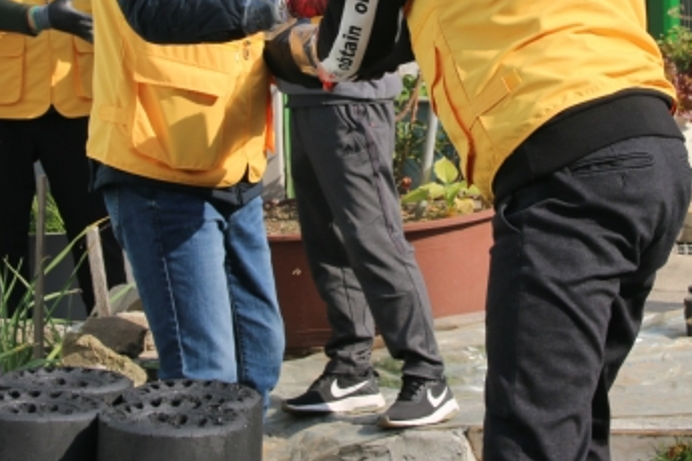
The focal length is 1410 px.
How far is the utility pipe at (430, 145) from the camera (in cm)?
571.9
